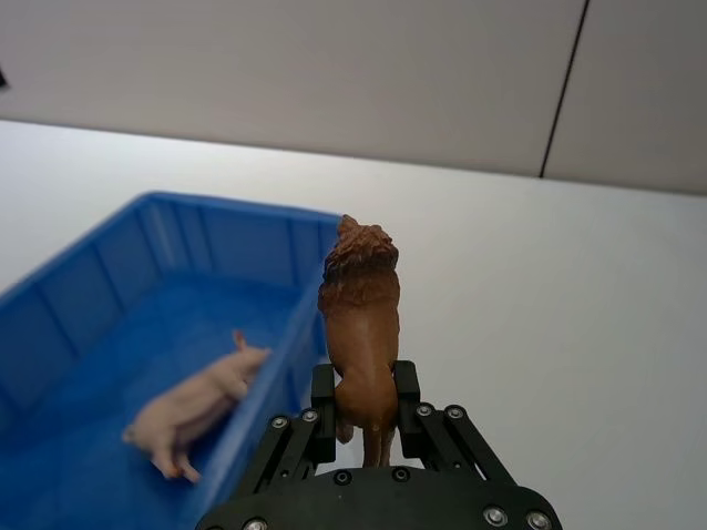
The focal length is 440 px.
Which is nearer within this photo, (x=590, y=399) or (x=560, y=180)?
(x=590, y=399)

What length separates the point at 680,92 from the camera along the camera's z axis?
1.415 ft

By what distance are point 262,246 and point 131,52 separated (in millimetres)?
410

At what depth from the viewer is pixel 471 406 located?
274 millimetres

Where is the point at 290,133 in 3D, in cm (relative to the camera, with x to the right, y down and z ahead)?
(-8.3, -17.4, 57.8)

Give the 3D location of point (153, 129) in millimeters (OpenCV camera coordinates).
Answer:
(-290, -197, 629)

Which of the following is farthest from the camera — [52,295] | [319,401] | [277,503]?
[52,295]

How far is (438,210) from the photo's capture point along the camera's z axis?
0.46 meters

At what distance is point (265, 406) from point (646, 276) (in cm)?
34.5

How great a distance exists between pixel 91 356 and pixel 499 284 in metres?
0.31

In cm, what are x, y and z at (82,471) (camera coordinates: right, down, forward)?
(-14.7, 11.2, 23.4)

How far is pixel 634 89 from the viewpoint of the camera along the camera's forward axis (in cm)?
44.0

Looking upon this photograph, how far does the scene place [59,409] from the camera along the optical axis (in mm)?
265

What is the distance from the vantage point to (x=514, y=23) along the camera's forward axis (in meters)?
0.44

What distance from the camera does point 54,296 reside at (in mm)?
272

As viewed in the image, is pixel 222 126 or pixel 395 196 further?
pixel 222 126

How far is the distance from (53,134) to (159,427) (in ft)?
1.95

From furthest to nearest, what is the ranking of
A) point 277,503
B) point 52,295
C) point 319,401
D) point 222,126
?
point 222,126 > point 52,295 > point 319,401 > point 277,503

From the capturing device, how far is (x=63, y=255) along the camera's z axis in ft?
0.92

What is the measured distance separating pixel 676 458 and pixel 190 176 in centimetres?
52.0

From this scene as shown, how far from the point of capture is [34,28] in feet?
1.90

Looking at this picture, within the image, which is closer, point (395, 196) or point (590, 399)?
point (590, 399)

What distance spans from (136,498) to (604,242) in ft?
1.39
